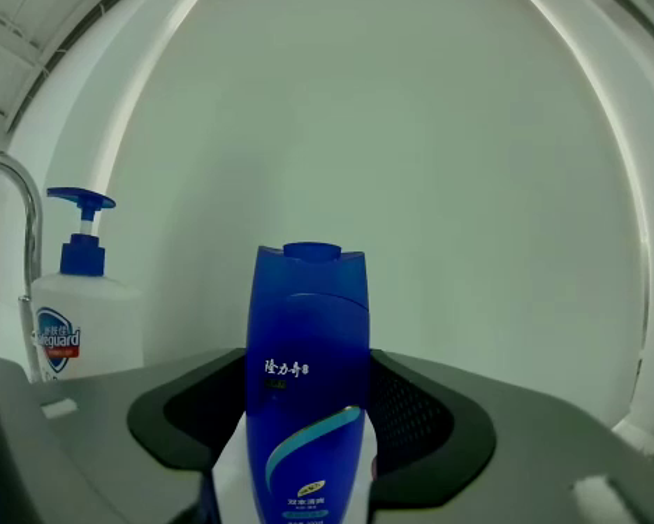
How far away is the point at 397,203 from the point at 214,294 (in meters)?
0.297

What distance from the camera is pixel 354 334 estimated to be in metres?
0.079

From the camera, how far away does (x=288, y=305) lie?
74 mm

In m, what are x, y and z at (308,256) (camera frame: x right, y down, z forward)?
(-0.007, -0.002, 0.080)

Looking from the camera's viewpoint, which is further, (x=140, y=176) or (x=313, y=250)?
(x=140, y=176)

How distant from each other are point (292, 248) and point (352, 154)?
0.259m

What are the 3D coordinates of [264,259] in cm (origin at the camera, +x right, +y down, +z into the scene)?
(-2.5, -0.1, 8.3)

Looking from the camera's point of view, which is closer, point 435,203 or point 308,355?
point 308,355

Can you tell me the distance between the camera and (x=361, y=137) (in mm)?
287

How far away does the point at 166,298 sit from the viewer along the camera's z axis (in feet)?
0.986

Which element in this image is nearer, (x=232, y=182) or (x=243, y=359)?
(x=243, y=359)

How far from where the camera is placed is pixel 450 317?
0.261 m

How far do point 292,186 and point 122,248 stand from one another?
380 millimetres

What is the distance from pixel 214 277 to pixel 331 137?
279 millimetres

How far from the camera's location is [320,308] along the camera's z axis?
0.247 feet

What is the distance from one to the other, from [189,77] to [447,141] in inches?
22.67

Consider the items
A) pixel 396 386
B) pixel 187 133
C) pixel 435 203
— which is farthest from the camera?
pixel 187 133

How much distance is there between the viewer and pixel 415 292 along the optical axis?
0.267 meters

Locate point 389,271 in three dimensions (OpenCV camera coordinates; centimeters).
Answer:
(8.1, 1.3, 27.2)

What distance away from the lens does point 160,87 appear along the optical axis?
34.7 cm

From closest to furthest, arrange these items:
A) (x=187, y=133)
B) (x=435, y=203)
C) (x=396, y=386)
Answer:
1. (x=396, y=386)
2. (x=435, y=203)
3. (x=187, y=133)

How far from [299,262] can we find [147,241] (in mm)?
401

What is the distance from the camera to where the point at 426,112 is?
0.280m
